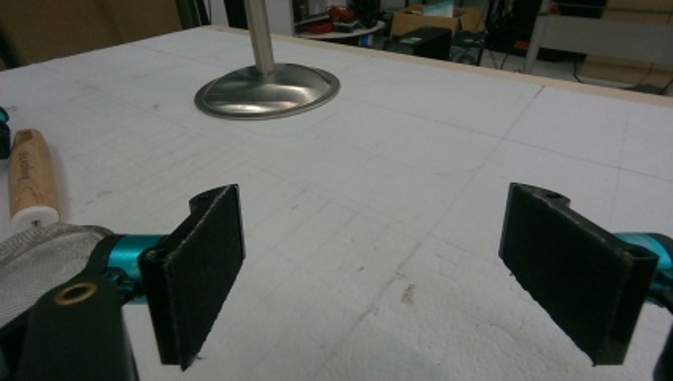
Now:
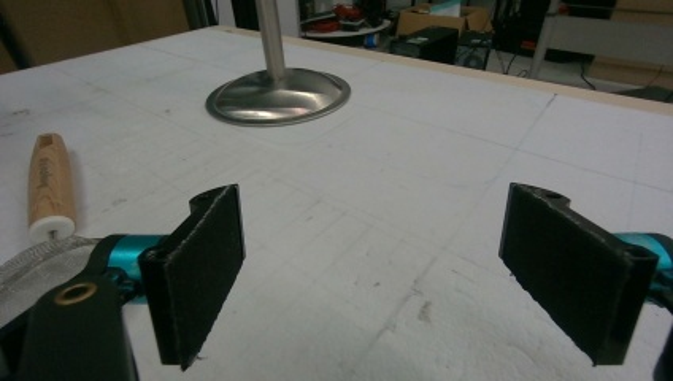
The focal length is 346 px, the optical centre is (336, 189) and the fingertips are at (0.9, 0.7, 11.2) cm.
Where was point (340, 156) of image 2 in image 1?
[327, 147]
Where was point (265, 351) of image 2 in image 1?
[247, 335]
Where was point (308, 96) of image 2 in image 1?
[297, 89]
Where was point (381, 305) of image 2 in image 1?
[365, 289]
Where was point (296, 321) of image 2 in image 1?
[278, 306]
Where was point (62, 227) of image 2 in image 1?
[46, 217]
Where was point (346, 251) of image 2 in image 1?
[331, 238]
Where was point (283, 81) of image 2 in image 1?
[272, 76]
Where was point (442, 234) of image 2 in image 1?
[427, 220]
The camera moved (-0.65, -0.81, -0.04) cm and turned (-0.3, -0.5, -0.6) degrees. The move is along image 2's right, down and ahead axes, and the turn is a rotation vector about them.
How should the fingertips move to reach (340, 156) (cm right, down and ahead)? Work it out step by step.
In image 1: (327, 147)
Lens distortion: small
Without the rotation = (327, 147) rotated by (0.3, 0.5, 0.6) degrees = (330, 145)
Shift in y = 145 - 156 = -11 px
Pixels from centre = 145 - 189 = -44 px
Depth = (focal length × move down - pixels from centre × move ahead) / shift = (346 × (-0.81) - (-44) × (-0.04)) / (-11) = (-280.26 - 1.76) / (-11) = -282.02 / (-11) = 25.6 cm
Right of the camera = (x - centre x) × depth / focal length = (340 - 336) × 25.6 / 346 = 0.3 cm
Down from the camera = (y - centre y) × depth / focal length = (156 - 189) × 25.6 / 346 = -2.4 cm
From the fingertips = (right, down, depth) - fingertips = (0.3, -2.4, 25.6) - (0.9, 0.7, 11.2) = (-0.6, -3.1, 14.4) cm
Between the fingers? no
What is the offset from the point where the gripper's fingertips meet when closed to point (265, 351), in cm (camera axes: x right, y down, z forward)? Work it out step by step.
In image 1: (247, 335)
Lens distortion: small
Without the rotation = (247, 335) rotated by (0.3, 0.5, 0.6) degrees = (249, 332)
Shift in y = 332 - 351 = -19 px
Pixels from centre = 332 - 189 = 143 px
Depth = (focal length × move down - pixels from centre × move ahead) / shift = (346 × (-0.81) - 143 × (-0.04)) / (-19) = (-280.26 - (-5.72)) / (-19) = -274.54 / (-19) = 14.4 cm
Right of the camera = (x - centre x) × depth / focal length = (265 - 336) × 14.4 / 346 = -3.0 cm
Down from the camera = (y - centre y) × depth / focal length = (351 - 189) × 14.4 / 346 = 6.7 cm
From the fingertips = (right, down, depth) - fingertips = (-3.0, 6.7, 14.4) - (0.9, 0.7, 11.2) = (-3.9, 6.0, 3.2) cm
Between the fingers? no
